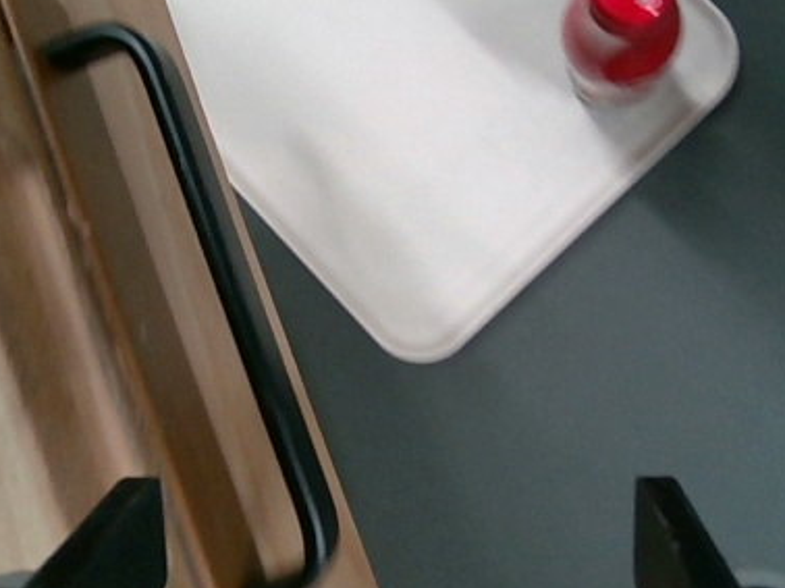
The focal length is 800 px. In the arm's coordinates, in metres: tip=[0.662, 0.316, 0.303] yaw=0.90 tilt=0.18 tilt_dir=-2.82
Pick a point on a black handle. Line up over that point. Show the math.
Black handle: at (88, 44)
Going straight down, the gripper lands at: (512, 292)
Gap right in the image ≈ -0.089 m
Gap up in the image ≈ 0.099 m
Image right, in the arm's axes = (cos(yaw), sin(yaw)) = (cos(0.90), sin(0.90)) = (0.622, 0.783)
Image up, in the arm's axes = (-sin(yaw), cos(yaw)) = (-0.783, 0.622)
Move = gap right × image right + gap up × image up = -0.089 × (0.622, 0.783) + 0.099 × (-0.783, 0.622) = (-0.133, -0.008) m
Goal = tip + move = (0.662, 0.316) + (-0.133, -0.008) = (0.529, 0.308) m
Distance to move = √((-0.133)² + (-0.008)²) = 0.133 m
Lined up already (within 0.02 m)? 0.133 ≥ 0.02, so no
